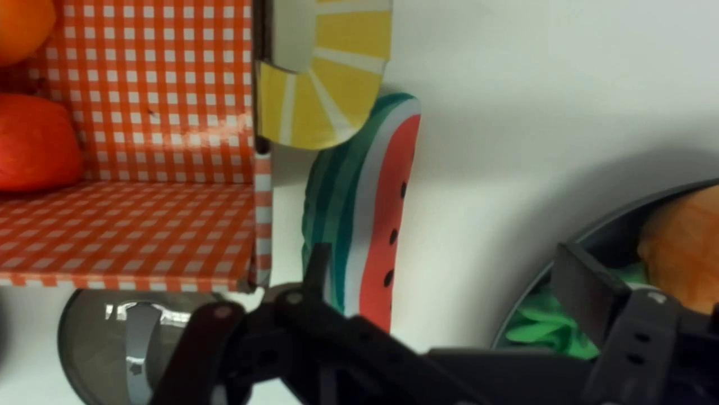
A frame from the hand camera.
<question>what depth is the basket @ [162, 112] at
In centimetres, please. Roughly is fine.</question>
<answer>22</answer>
<question>Please verify whether the lens is less than 50 centimetres from the spot at [417, 59].</question>
<answer>yep</answer>
<question>Is the watermelon toy @ [384, 219] in excess of 23 centimetres from the lens?</question>
<answer>nope</answer>
<question>camera to the spot at [554, 226] distance pls
In centimetres, please. Roughly is fine.</question>
<answer>24</answer>
<question>Figure out whether the spot at [23, 202] or the pot lid @ [95, 337] is nearer the camera.</question>
<answer>spot at [23, 202]</answer>
<question>Guess how far the spot at [588, 346] is from the lens. In centimetres, please. Roughly is fine.</question>
<answer>21</answer>
